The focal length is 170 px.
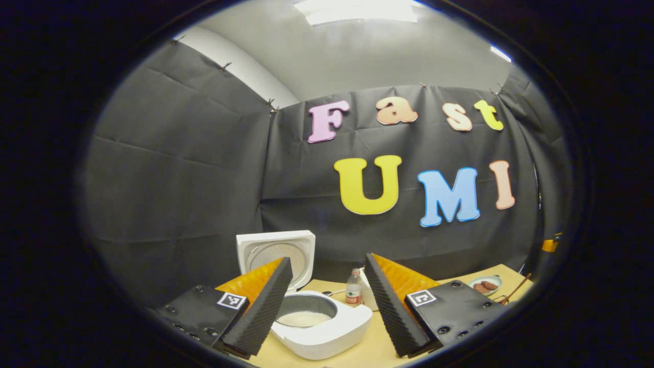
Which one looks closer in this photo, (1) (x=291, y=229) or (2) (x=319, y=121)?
(1) (x=291, y=229)

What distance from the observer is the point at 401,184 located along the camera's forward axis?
769mm

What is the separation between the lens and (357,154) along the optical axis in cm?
86.2

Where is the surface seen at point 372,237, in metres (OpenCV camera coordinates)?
(0.224, 0.295, 0.762)

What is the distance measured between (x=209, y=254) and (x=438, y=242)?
1157 mm

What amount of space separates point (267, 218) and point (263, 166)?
41.0 cm

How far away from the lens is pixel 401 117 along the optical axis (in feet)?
2.690

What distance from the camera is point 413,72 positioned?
151.2 centimetres

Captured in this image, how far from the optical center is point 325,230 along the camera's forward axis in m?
0.835

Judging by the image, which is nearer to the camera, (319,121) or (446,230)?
(446,230)

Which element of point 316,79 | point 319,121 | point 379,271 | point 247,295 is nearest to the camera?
point 247,295

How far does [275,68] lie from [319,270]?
275.6 cm

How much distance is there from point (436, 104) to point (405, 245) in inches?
39.28

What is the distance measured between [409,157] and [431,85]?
0.745 m

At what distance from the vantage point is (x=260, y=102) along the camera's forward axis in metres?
1.054

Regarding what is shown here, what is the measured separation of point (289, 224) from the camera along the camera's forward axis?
898 mm

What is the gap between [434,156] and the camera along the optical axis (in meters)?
0.735

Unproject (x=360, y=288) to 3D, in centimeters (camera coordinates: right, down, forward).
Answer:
(12.4, 44.3, 49.7)

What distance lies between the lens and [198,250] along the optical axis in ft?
1.739

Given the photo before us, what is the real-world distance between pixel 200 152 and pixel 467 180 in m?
1.386

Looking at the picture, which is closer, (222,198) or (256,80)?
(222,198)

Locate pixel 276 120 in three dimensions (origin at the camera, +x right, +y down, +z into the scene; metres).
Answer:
(-0.405, -0.583, 1.141)

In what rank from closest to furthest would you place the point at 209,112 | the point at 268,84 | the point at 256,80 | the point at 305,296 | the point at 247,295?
the point at 247,295
the point at 305,296
the point at 209,112
the point at 256,80
the point at 268,84
